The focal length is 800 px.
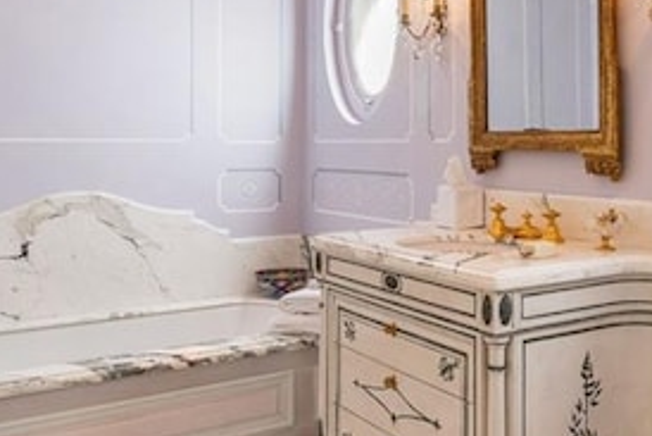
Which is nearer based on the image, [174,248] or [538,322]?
[538,322]

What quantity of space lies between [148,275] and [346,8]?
1.60 meters

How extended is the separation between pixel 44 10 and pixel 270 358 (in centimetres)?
189

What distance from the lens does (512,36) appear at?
106 inches

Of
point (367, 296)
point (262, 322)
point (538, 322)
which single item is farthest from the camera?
point (262, 322)

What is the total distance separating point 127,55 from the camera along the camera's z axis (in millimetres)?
3960

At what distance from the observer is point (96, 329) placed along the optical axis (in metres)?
3.78

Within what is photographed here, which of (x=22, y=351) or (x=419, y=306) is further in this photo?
(x=22, y=351)

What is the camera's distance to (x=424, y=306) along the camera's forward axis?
2128 mm

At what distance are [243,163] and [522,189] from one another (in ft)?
6.21

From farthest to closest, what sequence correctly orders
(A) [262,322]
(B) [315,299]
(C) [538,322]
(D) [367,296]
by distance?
(A) [262,322], (B) [315,299], (D) [367,296], (C) [538,322]

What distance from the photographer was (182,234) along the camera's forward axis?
13.4ft

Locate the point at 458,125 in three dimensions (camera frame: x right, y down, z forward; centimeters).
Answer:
(52, -36, 307)

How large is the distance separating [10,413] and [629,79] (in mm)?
2226

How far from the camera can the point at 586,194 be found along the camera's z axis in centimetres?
243

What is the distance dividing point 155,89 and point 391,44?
3.83 ft

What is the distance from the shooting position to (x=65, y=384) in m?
2.88

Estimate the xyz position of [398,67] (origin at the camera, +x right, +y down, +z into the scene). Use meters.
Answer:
(0.33, -0.66, 3.47)

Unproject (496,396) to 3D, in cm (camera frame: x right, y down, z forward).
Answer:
(41, 42, 188)

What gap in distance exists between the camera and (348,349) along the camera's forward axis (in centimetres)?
257

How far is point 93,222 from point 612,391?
2.66 meters

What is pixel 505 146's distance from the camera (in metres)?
2.75

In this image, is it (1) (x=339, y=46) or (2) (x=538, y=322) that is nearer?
(2) (x=538, y=322)
